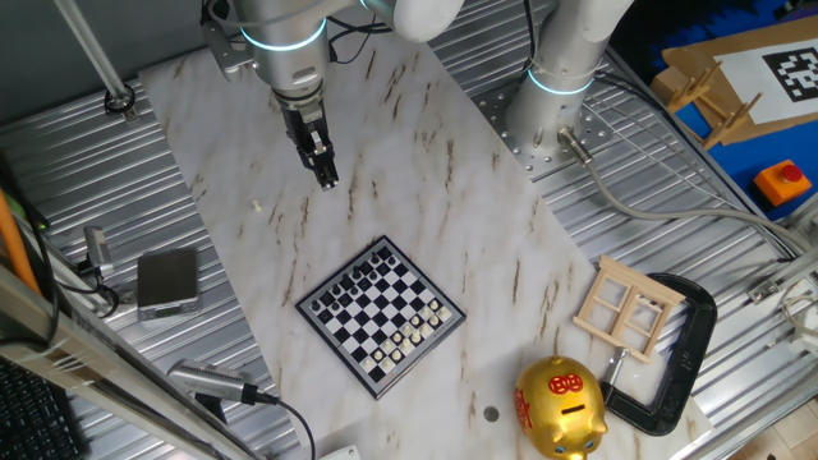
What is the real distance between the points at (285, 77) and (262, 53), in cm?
4.0
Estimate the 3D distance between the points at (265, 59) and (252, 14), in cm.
7.1
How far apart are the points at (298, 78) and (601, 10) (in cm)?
48.5
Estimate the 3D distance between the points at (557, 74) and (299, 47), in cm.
52.8
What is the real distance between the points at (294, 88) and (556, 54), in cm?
49.4
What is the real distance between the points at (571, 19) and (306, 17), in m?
0.479
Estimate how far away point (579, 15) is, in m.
0.916
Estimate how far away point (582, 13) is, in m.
0.906
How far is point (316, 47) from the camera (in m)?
0.706
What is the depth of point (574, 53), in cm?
99.1
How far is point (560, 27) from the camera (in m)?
0.968
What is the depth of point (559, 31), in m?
0.974
